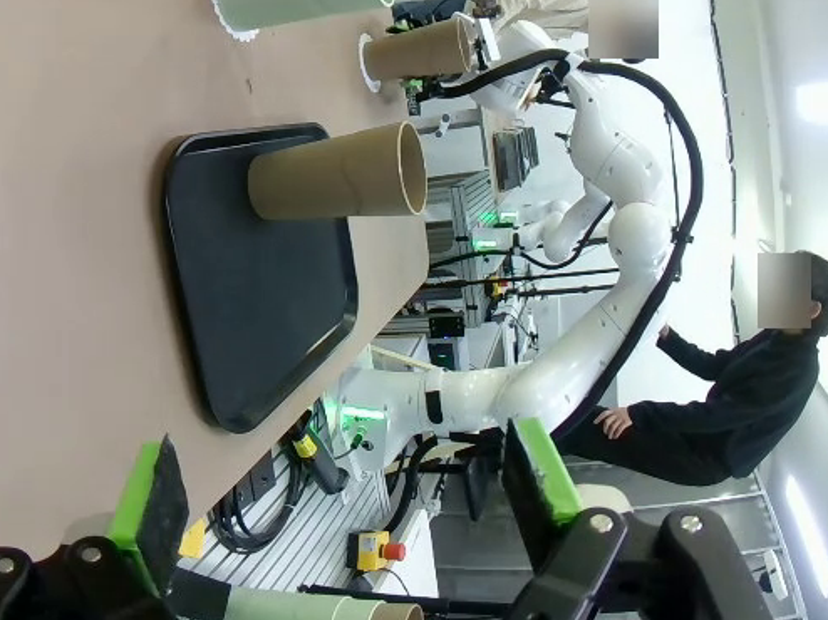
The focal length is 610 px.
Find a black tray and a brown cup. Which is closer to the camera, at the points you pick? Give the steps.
Black tray: pixel (265, 285), depth ≈ 59.5 cm
Brown cup: pixel (366, 173), depth ≈ 51.9 cm
Comparison: 51.9 < 59.5
Closer: brown cup
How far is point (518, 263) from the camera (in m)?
2.780
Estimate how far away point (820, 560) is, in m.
2.369
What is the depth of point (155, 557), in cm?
10.4
